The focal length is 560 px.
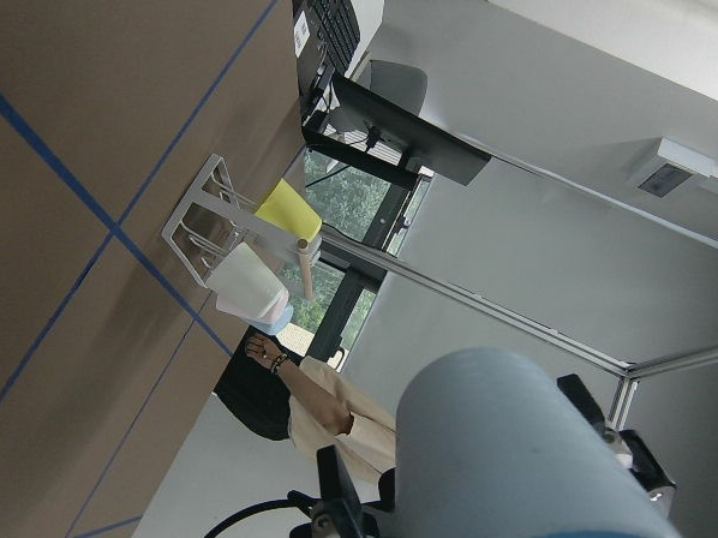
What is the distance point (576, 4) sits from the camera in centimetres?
217.4

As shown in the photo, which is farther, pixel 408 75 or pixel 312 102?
pixel 408 75

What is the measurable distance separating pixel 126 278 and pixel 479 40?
211.4cm

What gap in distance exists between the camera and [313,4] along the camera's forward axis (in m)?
1.09

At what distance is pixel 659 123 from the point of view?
2328 millimetres

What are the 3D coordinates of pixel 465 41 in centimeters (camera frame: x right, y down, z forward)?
(45.9, -98.2, 241.2)

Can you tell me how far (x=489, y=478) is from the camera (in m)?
0.17

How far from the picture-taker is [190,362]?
105.3 centimetres

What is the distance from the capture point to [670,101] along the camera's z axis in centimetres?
220.0

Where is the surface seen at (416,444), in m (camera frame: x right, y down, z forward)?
(0.021, 0.064, 0.203)

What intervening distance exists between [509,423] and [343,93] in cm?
92.3

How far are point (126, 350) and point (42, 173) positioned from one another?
1.195 feet

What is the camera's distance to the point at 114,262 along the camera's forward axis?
24.71 inches

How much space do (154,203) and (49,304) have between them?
168mm

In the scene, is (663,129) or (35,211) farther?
(663,129)

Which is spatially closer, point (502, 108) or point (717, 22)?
point (717, 22)

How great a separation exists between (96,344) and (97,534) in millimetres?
513

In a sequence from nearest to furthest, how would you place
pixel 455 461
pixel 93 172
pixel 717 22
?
pixel 455 461
pixel 93 172
pixel 717 22

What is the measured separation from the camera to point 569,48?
7.193 feet

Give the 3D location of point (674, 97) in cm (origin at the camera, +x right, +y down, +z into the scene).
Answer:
(123.7, -67.2, 217.9)

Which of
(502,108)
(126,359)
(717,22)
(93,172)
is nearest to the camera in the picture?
(93,172)

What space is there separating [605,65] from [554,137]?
0.55 meters

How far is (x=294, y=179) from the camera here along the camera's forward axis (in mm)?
1176
